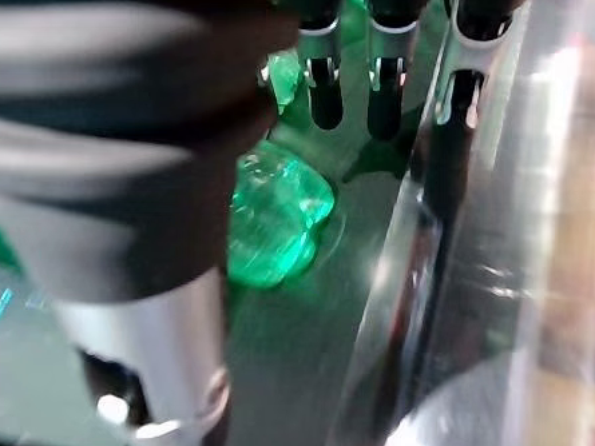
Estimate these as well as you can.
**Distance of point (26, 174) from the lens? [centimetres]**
5.3

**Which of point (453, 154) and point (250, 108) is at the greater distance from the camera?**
point (453, 154)

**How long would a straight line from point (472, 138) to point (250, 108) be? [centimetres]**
12.5

